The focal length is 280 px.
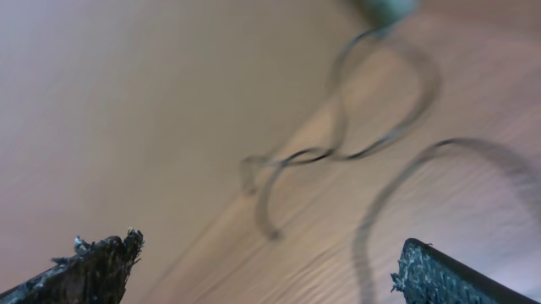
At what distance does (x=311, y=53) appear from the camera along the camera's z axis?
1.512 ft

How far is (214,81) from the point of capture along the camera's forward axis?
0.465 m

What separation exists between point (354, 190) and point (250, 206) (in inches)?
9.61

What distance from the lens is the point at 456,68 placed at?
1.084 ft

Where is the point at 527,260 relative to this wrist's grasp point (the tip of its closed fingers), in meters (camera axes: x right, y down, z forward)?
(0.195, 0.048, 0.110)

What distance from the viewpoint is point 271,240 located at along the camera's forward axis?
1.469 feet

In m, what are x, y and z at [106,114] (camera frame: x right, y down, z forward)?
(-0.278, -0.062, 0.469)

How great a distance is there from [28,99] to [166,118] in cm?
21.3

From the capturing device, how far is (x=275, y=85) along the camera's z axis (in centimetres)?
48.3

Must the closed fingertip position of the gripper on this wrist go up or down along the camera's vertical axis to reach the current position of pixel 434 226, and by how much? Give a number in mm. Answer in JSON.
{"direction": "down", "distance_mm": 40}

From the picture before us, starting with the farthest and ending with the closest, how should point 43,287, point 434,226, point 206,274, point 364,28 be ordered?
point 206,274, point 364,28, point 434,226, point 43,287

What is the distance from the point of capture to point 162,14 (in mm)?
400

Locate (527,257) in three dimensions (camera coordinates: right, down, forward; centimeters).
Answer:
(19.5, 8.1, 20.6)

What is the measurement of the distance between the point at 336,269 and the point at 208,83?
345mm

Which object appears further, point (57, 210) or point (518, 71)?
point (57, 210)

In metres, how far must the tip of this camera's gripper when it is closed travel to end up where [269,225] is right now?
0.387

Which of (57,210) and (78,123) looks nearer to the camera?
(78,123)

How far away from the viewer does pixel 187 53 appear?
434mm

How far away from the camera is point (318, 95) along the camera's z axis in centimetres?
50.5

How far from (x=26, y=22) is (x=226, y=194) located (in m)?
0.430

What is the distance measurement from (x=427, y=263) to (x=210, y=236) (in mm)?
587

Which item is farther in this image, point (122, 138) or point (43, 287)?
point (122, 138)

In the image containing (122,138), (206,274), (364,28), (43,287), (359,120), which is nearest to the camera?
(43,287)

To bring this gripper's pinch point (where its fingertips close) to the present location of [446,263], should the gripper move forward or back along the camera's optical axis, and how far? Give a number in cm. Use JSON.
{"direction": "back", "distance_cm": 2.2}

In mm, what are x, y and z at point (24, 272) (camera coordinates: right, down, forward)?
(-582, 291, 651)

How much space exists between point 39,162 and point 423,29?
0.692 meters

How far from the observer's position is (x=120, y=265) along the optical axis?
0.286 ft
